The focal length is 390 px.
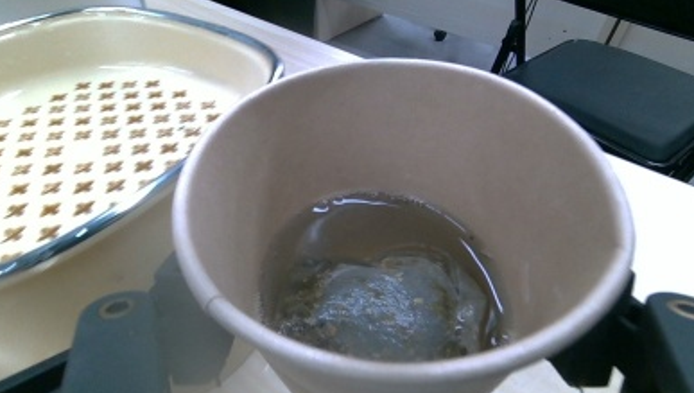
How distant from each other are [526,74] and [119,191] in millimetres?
934

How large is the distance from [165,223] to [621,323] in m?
0.111

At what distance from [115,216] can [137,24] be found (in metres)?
0.132

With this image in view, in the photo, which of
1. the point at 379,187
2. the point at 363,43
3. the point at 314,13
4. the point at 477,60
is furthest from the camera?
the point at 363,43

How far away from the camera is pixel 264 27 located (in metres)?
0.495

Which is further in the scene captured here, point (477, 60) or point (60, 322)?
point (477, 60)

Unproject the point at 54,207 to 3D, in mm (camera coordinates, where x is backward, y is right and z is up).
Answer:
(-129, -99, -4)

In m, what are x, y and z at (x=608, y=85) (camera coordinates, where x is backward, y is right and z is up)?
(-0.856, 0.568, 0.241)

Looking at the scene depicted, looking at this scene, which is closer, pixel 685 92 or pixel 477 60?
pixel 685 92

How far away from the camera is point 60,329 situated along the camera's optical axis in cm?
9.7

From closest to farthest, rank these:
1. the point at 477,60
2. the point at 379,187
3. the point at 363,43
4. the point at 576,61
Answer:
the point at 379,187 → the point at 576,61 → the point at 477,60 → the point at 363,43

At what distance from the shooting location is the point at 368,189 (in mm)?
126

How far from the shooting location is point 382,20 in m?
2.218

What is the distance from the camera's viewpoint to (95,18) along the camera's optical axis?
0.185m

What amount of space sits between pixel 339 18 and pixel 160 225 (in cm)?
212.3

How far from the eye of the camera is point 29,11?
0.216 meters

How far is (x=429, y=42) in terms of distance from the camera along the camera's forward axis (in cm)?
202.7

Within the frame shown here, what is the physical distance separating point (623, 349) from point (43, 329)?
0.133m

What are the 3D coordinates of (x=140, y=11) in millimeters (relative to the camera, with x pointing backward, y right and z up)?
(-185, -99, 89)

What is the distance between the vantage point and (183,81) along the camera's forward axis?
18.6 centimetres

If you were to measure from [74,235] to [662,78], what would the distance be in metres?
1.133

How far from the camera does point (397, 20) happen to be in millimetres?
2213

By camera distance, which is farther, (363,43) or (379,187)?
(363,43)
